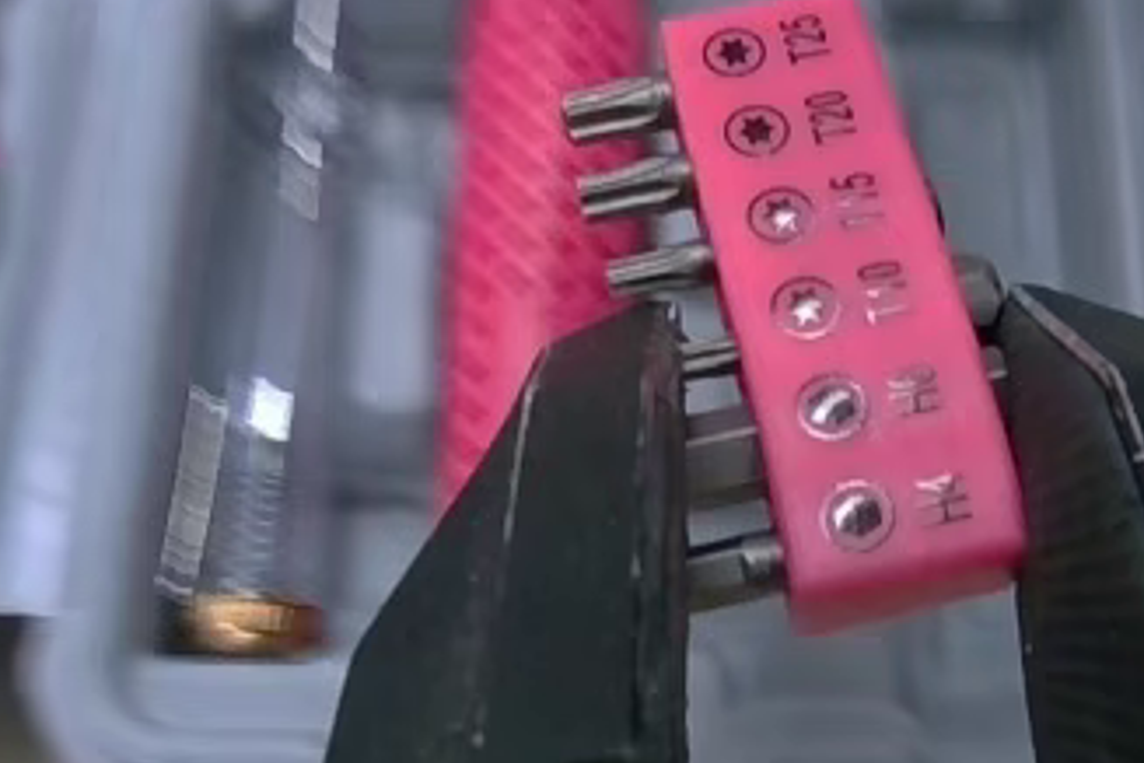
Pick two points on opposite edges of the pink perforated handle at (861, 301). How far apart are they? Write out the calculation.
True size ≈ 1.6 cm
Opposite edges: (729, 332), (957, 279)
Size in the image = √((957 − 729)² + (332 − 279)²) = 234 px
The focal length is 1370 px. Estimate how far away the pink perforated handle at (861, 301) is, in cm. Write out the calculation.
Distance from the camera = focal length × true size ÷ size in the image = 1370 × 1.6 ÷ 234 = 9.4 cm
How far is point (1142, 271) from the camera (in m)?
0.18
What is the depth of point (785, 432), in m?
0.09
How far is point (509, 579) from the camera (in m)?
0.07
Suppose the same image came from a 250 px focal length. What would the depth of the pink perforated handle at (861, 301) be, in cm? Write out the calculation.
Distance from the camera = focal length × true size ÷ size in the image = 250 × 1.6 ÷ 234 = 1.7 cm
